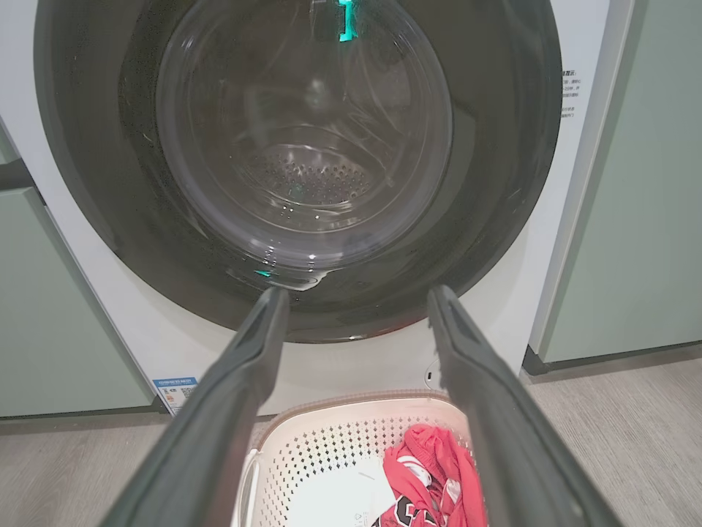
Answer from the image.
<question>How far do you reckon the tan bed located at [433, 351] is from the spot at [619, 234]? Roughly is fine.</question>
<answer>not in the image</answer>
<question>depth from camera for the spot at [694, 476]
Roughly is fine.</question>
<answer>51 centimetres</answer>
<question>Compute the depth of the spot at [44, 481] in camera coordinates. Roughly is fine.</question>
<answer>64 centimetres</answer>
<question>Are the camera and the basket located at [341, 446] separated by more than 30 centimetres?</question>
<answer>yes</answer>
